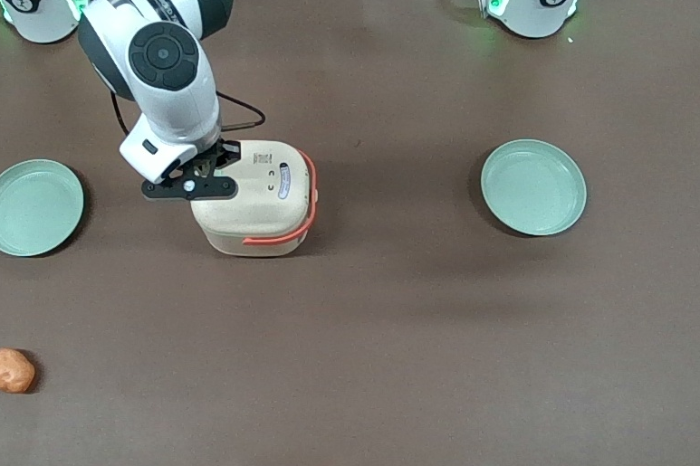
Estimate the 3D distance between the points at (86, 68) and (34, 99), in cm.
12.5
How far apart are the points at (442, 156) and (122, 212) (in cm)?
63.7
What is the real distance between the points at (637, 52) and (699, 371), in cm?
65.9
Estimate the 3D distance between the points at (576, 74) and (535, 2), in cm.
17.5
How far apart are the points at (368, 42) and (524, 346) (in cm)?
69.3
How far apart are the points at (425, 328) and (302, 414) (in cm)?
26.4
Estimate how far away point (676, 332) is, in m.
1.05
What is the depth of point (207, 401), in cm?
102.9
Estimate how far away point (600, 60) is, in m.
1.25
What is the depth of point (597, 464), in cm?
98.0
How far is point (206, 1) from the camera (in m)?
0.65
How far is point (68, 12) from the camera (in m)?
1.26
